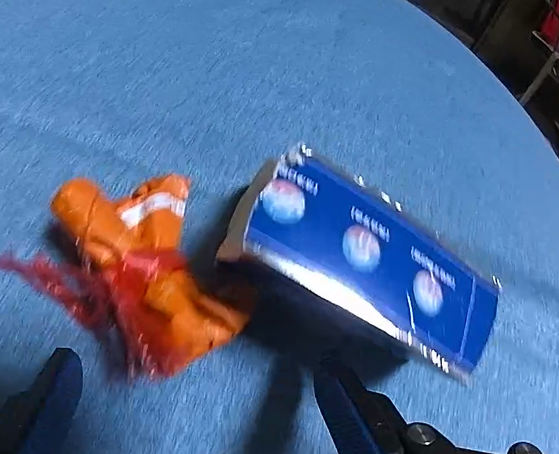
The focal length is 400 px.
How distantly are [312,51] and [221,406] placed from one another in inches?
8.93

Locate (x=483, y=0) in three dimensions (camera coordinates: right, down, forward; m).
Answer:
(1.391, -1.428, 2.026)

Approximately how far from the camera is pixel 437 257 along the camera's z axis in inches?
4.37

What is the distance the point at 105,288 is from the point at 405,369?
11.6 centimetres

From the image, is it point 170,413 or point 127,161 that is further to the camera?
point 127,161

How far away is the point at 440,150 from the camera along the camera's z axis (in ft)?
0.778

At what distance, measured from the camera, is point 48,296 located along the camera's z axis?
11.7 cm

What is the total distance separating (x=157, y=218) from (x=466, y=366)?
0.105m

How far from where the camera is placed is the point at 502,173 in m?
0.255

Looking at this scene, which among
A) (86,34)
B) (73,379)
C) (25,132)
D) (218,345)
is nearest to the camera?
(73,379)

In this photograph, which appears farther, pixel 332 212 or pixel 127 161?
pixel 127 161

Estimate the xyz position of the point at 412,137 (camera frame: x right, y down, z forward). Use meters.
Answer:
(0.083, -0.054, 0.233)

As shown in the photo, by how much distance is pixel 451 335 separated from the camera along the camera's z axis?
10.1cm

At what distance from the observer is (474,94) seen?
0.313m

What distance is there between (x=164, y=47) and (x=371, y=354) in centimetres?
19.5

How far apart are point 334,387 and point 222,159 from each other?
11.0 centimetres

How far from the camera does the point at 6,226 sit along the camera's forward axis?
4.91 inches

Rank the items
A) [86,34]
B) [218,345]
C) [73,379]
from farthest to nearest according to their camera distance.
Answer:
[86,34]
[218,345]
[73,379]

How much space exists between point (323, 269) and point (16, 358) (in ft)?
0.325

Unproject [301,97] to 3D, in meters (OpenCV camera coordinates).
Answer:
(0.014, -0.072, 0.218)

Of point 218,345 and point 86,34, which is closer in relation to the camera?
point 218,345

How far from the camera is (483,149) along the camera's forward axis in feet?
0.861

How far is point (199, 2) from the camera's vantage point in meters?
0.254
